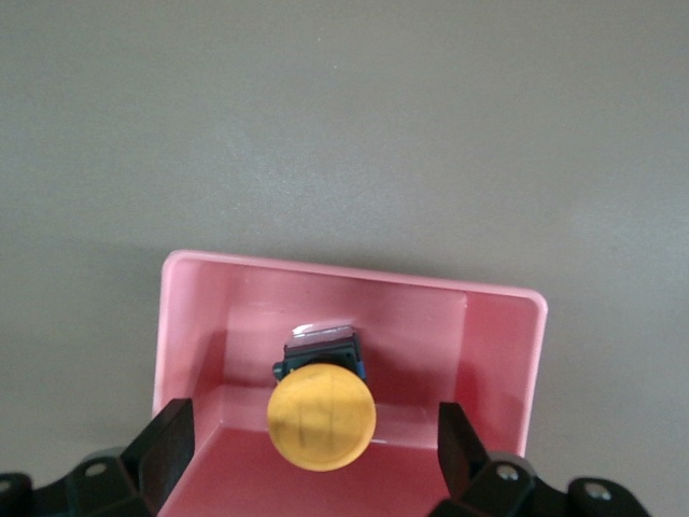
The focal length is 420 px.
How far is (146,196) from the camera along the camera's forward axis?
22.0 centimetres

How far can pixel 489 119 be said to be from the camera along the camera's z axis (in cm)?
22.1

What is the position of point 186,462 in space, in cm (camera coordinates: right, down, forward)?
(-5.6, 7.0, 14.4)

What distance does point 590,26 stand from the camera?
219mm

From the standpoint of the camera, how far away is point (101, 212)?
0.722 ft

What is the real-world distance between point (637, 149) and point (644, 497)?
0.644ft

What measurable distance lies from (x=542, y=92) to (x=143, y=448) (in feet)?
0.784

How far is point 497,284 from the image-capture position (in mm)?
226

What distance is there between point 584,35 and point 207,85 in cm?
20.1

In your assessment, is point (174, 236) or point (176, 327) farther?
point (174, 236)

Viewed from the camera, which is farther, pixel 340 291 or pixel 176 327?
pixel 340 291

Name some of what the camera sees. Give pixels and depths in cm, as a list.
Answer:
- yellow-capped button (321,415): 14.5 cm
- pink bin (190,312): 17.1 cm

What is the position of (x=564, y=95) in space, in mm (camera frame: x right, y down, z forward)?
(116, -88, 221)

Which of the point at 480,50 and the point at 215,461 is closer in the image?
the point at 215,461

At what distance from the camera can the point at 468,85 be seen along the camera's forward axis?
8.64 inches

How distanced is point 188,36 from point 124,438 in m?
0.220

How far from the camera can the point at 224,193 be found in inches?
8.69

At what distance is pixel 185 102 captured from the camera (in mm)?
217
